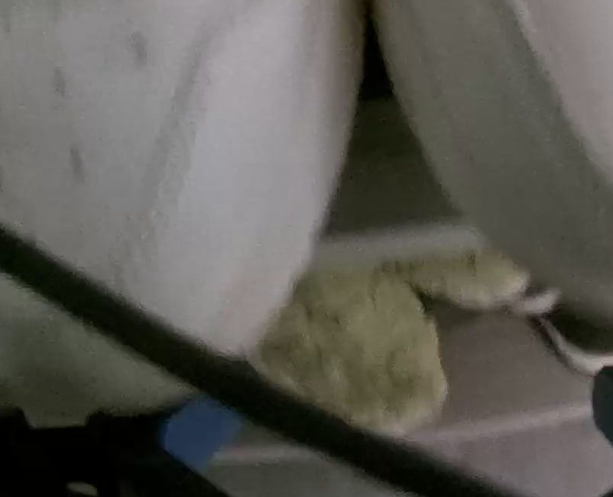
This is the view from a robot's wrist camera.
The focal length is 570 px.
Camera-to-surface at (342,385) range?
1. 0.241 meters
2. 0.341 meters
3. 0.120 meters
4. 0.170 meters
2
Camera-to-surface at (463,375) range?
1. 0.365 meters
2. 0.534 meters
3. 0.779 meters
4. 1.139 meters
1
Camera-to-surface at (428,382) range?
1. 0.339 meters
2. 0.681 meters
1
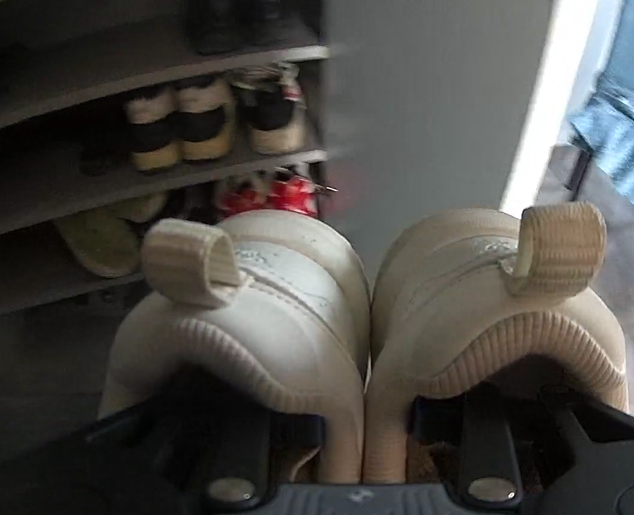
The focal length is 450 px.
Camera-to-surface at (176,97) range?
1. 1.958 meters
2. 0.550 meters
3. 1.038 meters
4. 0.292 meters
2
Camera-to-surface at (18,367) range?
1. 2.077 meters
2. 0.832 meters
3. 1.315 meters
2
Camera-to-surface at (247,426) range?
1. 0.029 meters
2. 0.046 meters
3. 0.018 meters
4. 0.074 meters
4
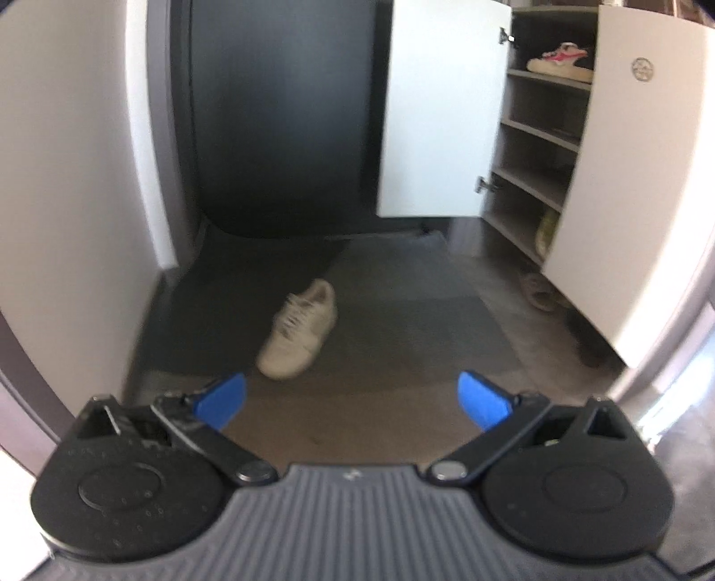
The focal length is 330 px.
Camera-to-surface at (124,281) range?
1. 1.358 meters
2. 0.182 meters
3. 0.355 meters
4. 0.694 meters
4
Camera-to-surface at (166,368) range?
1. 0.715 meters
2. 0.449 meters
1
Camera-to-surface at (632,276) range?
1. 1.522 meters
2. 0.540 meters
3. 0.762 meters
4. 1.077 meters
2
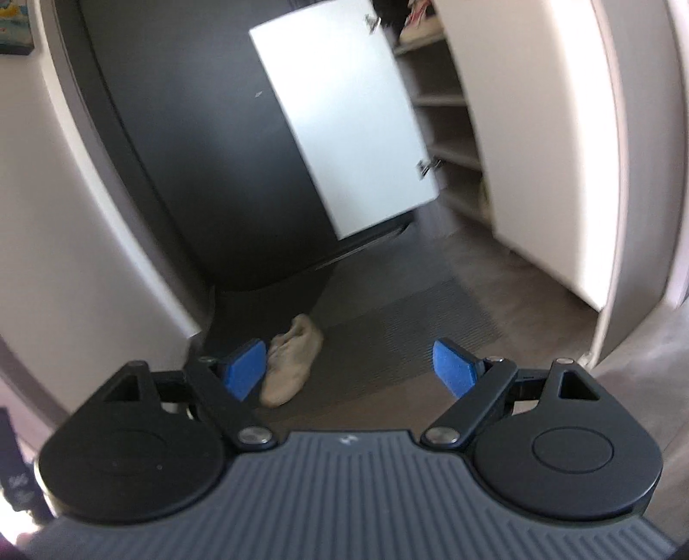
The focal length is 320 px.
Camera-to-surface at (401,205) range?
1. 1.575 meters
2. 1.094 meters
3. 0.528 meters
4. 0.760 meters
2
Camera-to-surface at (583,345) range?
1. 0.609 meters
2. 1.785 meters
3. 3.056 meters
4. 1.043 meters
1
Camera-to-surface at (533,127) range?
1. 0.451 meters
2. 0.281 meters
1
